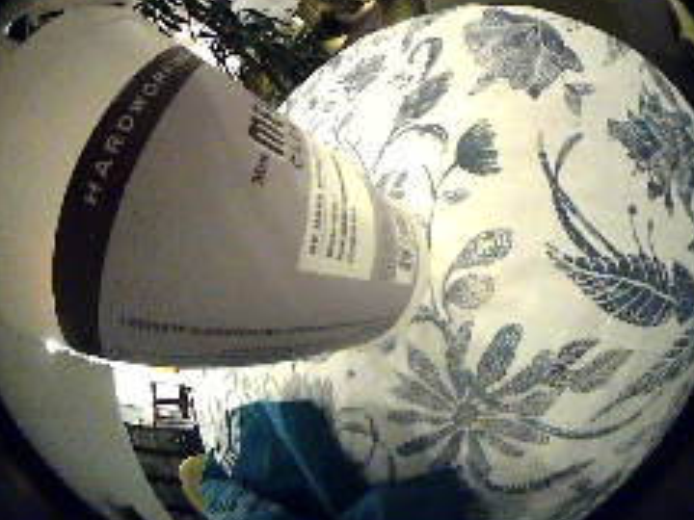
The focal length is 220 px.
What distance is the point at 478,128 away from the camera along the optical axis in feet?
0.364

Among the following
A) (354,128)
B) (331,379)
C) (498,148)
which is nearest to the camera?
(498,148)

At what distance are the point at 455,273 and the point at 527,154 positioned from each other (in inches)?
3.17

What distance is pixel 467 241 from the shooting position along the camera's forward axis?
0.116 m

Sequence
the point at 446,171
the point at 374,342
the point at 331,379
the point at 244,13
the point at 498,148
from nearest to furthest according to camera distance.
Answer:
the point at 498,148 < the point at 446,171 < the point at 374,342 < the point at 331,379 < the point at 244,13

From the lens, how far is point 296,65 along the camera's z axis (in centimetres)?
106.5

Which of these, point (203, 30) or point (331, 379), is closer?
point (331, 379)

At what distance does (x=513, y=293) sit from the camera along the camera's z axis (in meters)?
0.096

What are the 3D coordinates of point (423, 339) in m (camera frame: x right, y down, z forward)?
(0.045, 0.049, 0.127)

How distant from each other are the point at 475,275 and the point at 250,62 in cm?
184.8

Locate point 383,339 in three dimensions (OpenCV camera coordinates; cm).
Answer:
(2.4, 5.4, 14.6)

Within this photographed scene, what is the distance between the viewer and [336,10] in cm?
132.5

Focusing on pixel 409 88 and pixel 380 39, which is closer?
pixel 409 88

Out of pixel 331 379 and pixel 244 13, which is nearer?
pixel 331 379

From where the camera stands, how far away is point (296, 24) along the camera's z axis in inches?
68.81

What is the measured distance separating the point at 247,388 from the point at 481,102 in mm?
394

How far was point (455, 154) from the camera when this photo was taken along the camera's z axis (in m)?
0.123

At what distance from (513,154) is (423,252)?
80 millimetres

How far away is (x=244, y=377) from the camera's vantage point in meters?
0.273

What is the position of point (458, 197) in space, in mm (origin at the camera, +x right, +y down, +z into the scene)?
(69, -35, 121)

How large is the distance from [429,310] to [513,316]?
47 mm

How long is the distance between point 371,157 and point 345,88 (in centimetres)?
14.4

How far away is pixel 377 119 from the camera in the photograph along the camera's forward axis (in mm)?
177
